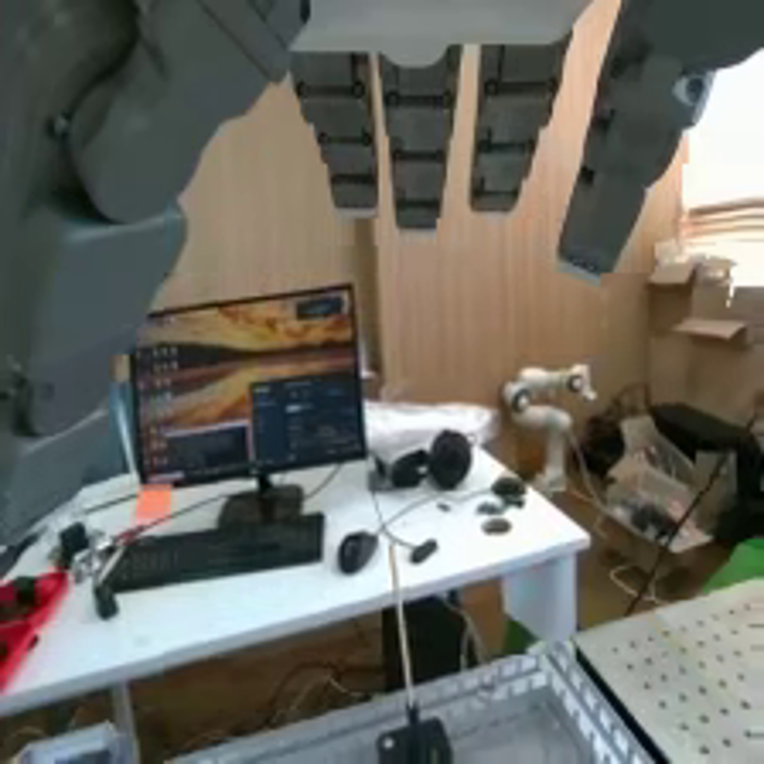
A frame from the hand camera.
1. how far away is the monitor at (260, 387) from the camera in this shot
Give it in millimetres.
Around 1117 mm
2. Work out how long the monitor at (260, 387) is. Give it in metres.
Around 0.532 m
